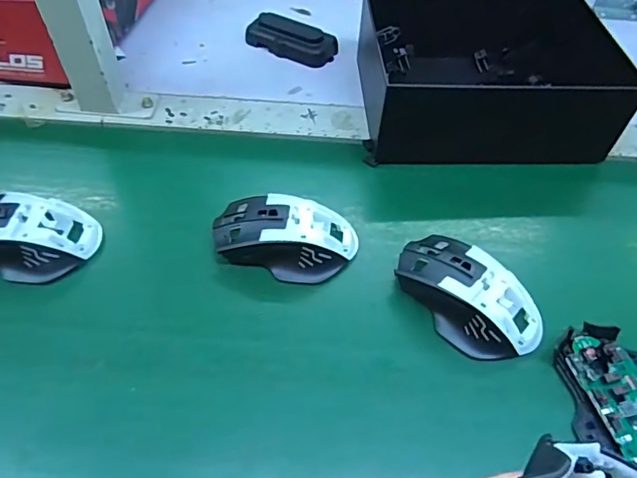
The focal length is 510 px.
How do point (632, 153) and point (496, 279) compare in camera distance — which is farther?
point (632, 153)

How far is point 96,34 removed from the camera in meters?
0.449

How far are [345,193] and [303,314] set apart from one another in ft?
0.434

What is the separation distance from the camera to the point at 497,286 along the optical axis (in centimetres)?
37.3

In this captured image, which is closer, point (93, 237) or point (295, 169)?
point (93, 237)

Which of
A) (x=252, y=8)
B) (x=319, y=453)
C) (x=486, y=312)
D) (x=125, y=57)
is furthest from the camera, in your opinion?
(x=252, y=8)

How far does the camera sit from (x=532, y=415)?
342mm

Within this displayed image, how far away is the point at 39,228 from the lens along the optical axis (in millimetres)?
388

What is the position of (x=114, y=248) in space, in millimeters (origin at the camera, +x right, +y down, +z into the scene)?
(-166, 8, 412)

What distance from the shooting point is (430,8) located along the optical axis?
0.569m

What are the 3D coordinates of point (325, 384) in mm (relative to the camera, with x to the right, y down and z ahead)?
(5, 99, 347)

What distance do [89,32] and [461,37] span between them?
399 millimetres

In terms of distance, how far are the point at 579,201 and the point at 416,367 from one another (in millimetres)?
252

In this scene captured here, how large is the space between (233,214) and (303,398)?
16.0cm

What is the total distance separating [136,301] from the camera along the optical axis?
0.383m

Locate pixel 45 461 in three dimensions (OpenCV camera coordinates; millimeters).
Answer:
(-170, 138, 315)

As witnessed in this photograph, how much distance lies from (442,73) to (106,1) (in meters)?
0.379

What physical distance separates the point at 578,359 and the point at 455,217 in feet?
0.492

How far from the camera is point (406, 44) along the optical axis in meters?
0.581

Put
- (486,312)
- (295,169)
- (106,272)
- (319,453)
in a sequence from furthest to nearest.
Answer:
(295,169) > (106,272) > (486,312) > (319,453)

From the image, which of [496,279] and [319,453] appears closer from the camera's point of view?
[319,453]

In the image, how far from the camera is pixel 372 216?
0.444 metres

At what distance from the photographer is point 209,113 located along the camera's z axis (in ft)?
1.713
